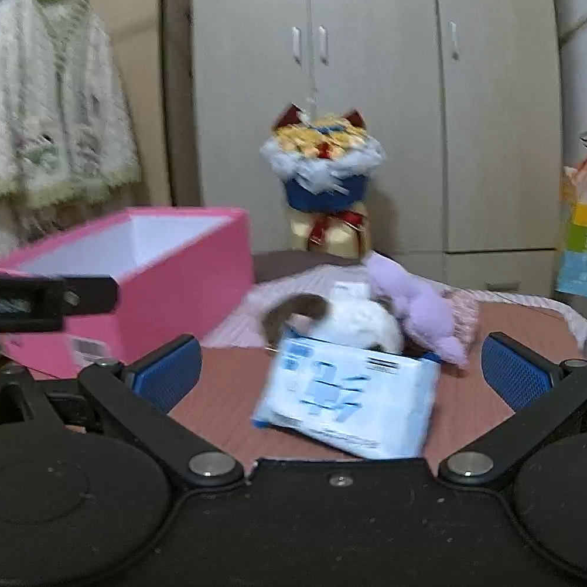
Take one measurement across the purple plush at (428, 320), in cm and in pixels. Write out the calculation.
Real size ≈ 12.7 cm
Edge pixels: (373, 252), (465, 364)
Size in the image = √((465 − 373)² + (364 − 252)²) = 145 px
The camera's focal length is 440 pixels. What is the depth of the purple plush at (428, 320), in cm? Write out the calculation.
Distance from the camera = focal length × real size ÷ size in the image = 440 × 12.7 ÷ 145 = 38.5 cm
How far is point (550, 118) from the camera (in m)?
1.091
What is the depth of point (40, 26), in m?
0.910
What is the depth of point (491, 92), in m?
1.093
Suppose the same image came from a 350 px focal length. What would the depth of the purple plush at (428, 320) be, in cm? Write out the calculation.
Distance from the camera = focal length × real size ÷ size in the image = 350 × 12.7 ÷ 145 = 30.7 cm
